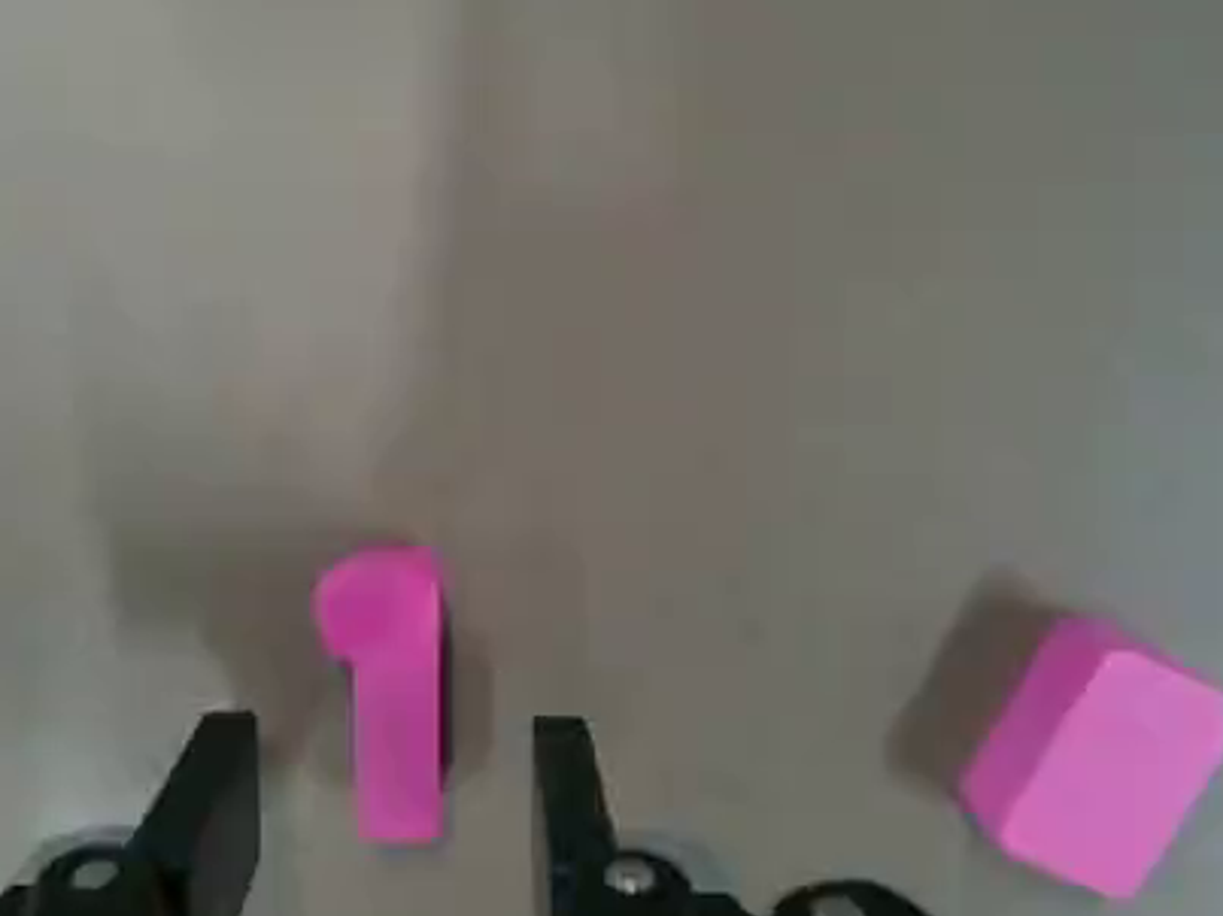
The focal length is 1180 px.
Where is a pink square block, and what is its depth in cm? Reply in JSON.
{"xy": [1112, 738], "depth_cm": 15.8}
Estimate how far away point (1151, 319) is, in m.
0.161
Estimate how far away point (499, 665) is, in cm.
16.7
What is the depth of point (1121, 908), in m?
0.177
